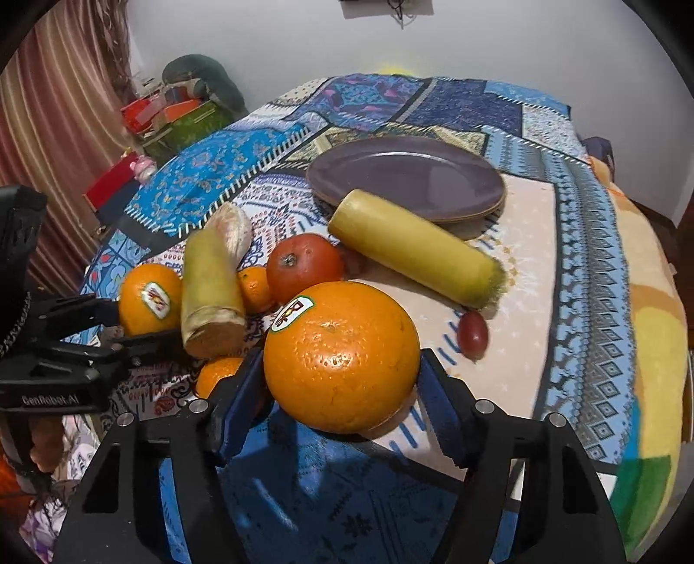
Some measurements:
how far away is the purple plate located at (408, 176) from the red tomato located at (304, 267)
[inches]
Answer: approximately 6.8 in
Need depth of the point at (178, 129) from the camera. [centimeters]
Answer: approximately 104.7 cm
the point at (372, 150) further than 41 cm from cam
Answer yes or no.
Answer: no
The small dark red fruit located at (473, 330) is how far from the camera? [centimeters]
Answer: approximately 13.4 cm
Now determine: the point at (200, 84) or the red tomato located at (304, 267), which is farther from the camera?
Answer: the point at (200, 84)
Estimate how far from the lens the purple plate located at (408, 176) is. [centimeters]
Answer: approximately 25.3 cm
